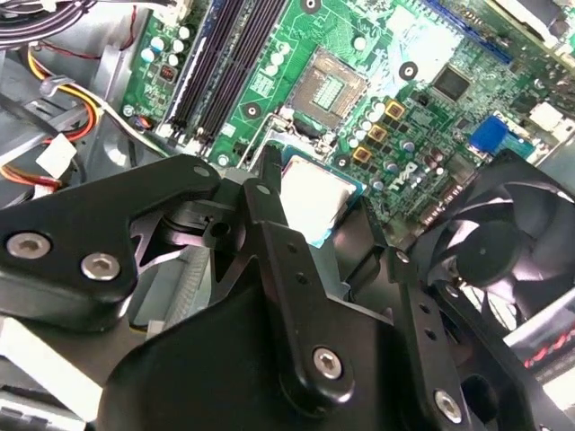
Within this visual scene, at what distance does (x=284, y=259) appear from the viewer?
0.082 m

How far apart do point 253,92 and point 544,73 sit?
167 mm

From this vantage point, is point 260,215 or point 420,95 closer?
point 260,215

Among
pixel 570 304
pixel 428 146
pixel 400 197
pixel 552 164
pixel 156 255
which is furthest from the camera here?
pixel 400 197

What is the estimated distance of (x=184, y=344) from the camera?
0.061 meters

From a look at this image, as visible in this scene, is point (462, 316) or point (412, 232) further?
point (412, 232)

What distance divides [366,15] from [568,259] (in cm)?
16.9

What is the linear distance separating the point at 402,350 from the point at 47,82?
23.6cm

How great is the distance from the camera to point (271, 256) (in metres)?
0.082

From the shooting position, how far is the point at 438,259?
0.219m

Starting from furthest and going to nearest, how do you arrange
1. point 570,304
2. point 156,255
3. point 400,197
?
1. point 400,197
2. point 570,304
3. point 156,255

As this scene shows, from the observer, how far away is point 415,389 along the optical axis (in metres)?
0.069

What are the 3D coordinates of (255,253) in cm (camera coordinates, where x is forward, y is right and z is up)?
(8.8, -0.8, -1.0)

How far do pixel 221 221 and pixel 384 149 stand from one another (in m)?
0.181

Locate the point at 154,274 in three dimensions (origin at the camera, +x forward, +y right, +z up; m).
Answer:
(0.300, -0.112, -0.052)

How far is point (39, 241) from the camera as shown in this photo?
63 millimetres

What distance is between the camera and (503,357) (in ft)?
0.314

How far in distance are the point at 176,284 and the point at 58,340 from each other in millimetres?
254

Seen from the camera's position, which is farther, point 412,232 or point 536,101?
point 412,232

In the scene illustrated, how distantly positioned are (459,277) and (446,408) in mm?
153

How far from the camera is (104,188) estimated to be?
0.083 metres

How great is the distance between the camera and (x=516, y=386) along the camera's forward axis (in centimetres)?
8.7

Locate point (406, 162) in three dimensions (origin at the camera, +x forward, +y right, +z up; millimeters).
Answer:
(263, 89, 37)
